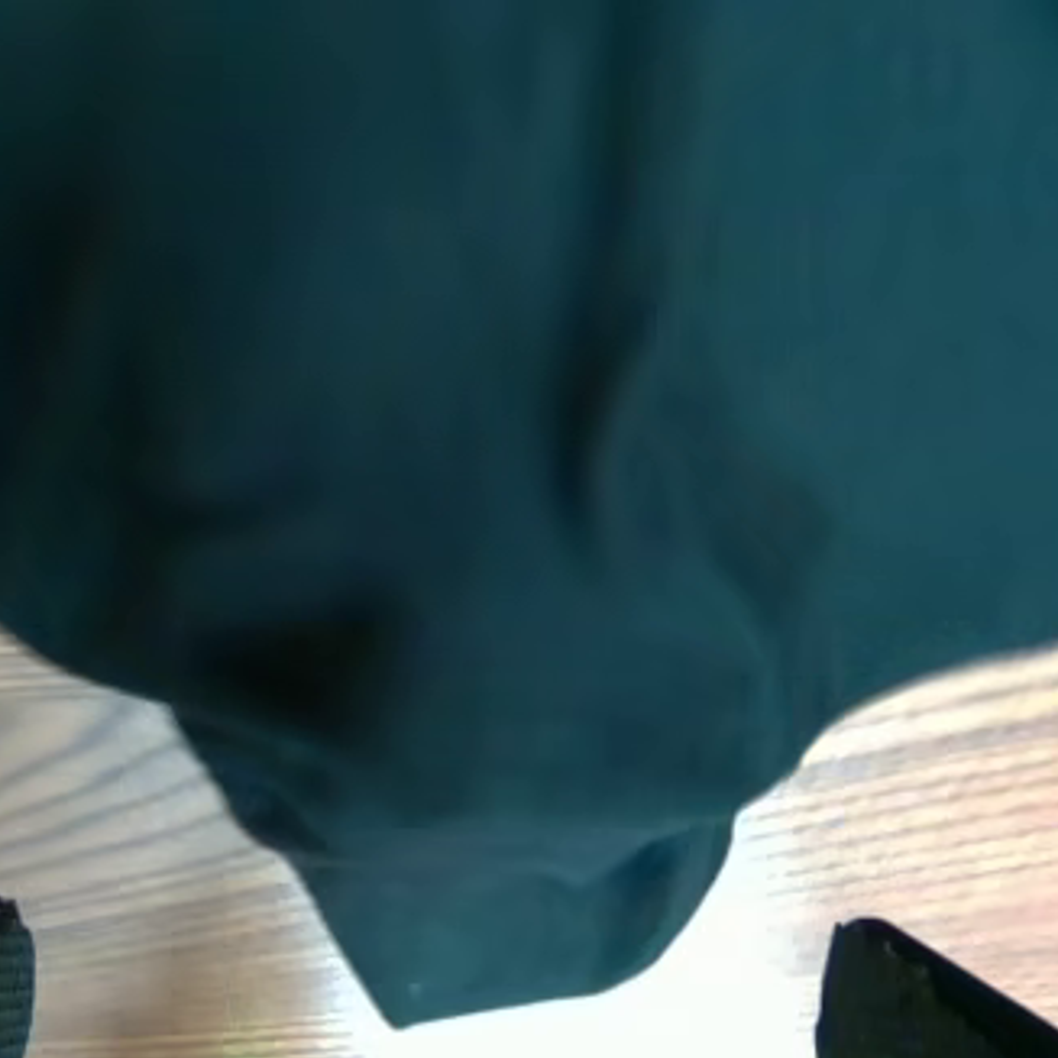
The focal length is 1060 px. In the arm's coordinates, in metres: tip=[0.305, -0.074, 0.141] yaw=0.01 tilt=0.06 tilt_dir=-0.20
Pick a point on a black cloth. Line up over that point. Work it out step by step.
Black cloth: at (535, 383)
Going straight down, the gripper lands at: (395, 440)
Error right in the image: about 0.029 m
Error up in the image: about 0.012 m
Image right, in the arm's axes = (cos(yaw), sin(yaw)) = (cos(0.01), sin(0.01)) = (1.000, 0.010)
Image up, in the arm's axes = (-sin(yaw), cos(yaw)) = (-0.010, 1.000)
Move = error right * image right + error up * image up = 0.029 * (1.000, 0.010) + 0.012 * (-0.010, 1.000) = (0.029, 0.012) m
Target = tip + move = (0.305, -0.074) + (0.029, 0.012) = (0.334, -0.062) m
Distance to move = sqrt(0.029^2 + 0.012^2) = 0.031 m
Lined up already (within 0.02 m)? 0.031 >= 0.02, so no
